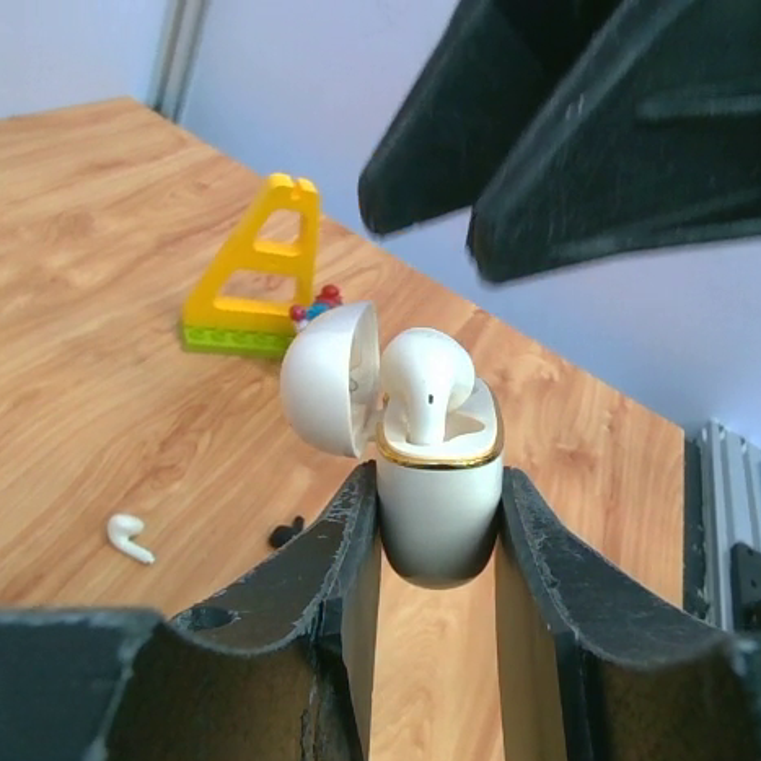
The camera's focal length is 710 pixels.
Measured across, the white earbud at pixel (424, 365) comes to 0.016 metres.
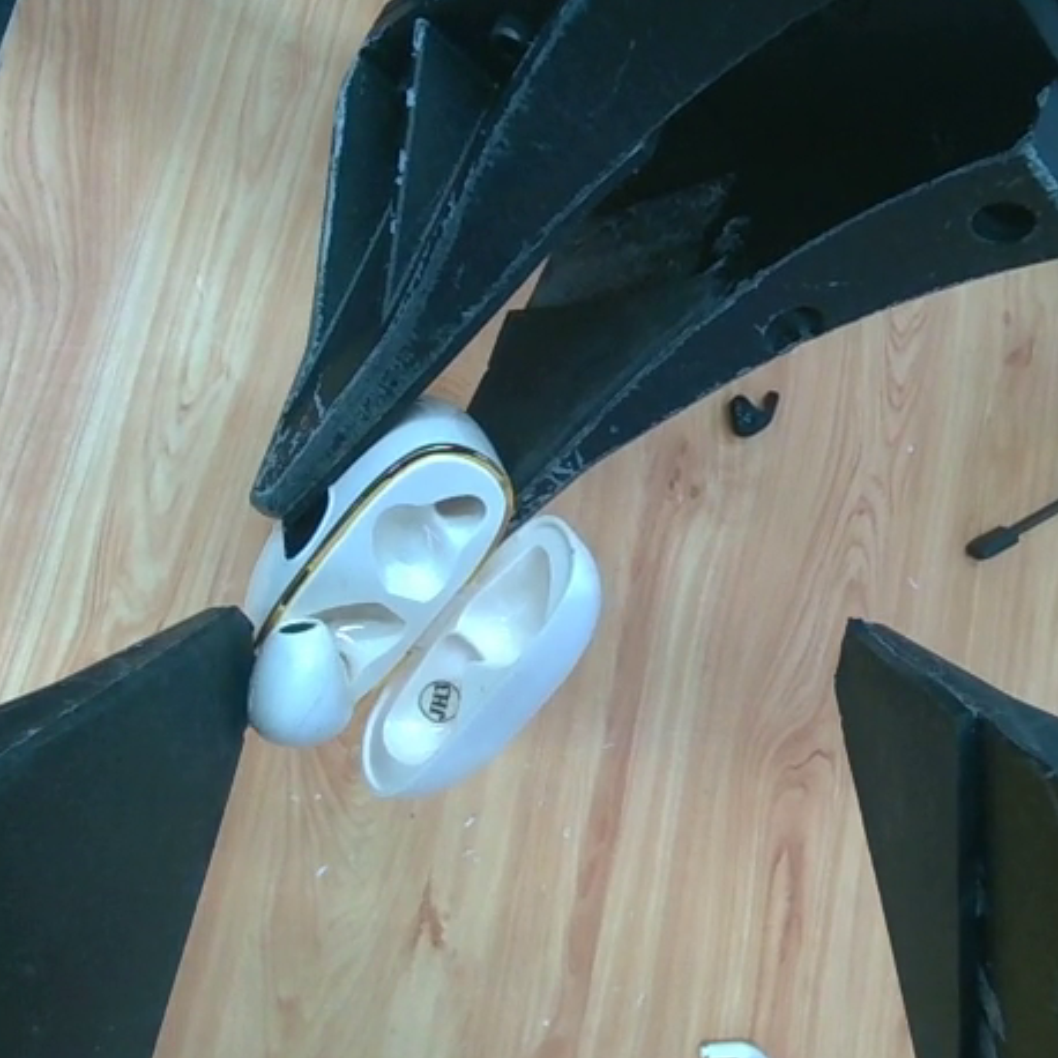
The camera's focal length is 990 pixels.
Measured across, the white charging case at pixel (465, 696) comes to 0.020 metres.
